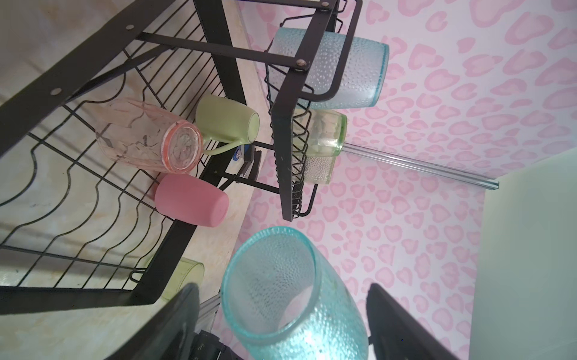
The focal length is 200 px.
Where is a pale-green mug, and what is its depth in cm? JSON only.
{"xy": [227, 121], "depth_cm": 37.4}
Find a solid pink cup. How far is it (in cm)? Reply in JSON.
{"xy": [189, 199], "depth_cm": 33.2}
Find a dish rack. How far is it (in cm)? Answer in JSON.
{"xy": [95, 264], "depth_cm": 29.7}
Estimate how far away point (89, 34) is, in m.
0.22
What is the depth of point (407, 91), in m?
0.58
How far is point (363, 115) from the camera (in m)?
0.73
